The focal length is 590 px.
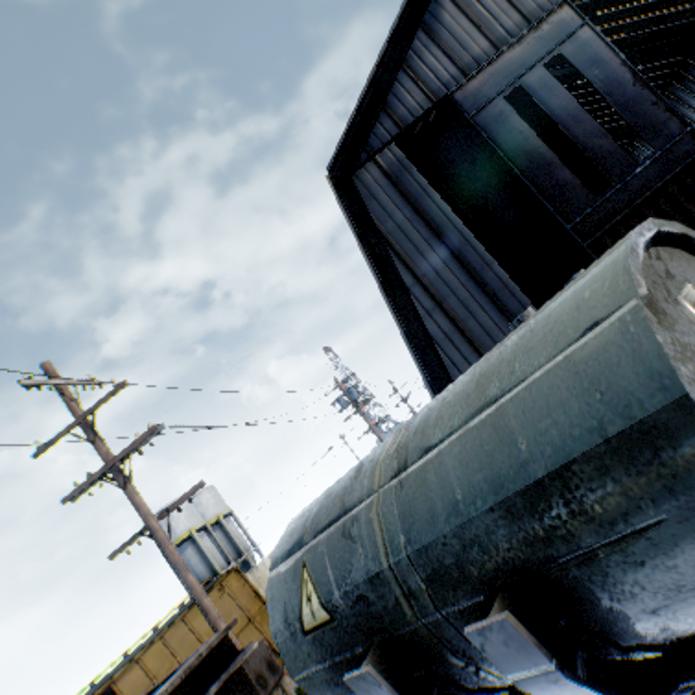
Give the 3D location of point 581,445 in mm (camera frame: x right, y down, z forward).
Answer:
(440, 180, 1074)

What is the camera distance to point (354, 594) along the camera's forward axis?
172 centimetres

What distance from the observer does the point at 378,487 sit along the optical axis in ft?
5.55

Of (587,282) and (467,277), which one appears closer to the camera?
(587,282)

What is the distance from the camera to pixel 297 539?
2126 mm

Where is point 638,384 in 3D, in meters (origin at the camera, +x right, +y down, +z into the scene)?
(0.51, 0.06, 0.98)

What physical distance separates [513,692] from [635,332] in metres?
1.30

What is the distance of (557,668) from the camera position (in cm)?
115

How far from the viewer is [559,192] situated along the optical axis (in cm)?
1626

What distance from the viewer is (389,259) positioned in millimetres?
17264

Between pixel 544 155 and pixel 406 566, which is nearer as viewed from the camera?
pixel 406 566

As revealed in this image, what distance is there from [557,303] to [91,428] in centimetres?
1250

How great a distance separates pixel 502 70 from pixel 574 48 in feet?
7.26

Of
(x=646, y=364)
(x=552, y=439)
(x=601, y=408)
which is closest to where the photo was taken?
(x=646, y=364)

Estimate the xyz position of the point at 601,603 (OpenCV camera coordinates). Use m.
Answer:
(0.51, 0.51, 1.16)

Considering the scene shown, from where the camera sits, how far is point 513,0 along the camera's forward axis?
17.0 m

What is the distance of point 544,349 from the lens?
1.21m

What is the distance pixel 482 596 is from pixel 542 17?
63.4 ft

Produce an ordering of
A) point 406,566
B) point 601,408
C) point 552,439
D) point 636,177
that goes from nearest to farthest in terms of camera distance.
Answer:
point 601,408 → point 552,439 → point 406,566 → point 636,177

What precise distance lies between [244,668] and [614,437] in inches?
121

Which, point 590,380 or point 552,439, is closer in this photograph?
point 590,380

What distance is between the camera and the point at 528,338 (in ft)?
4.26

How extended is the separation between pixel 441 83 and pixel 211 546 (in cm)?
4880
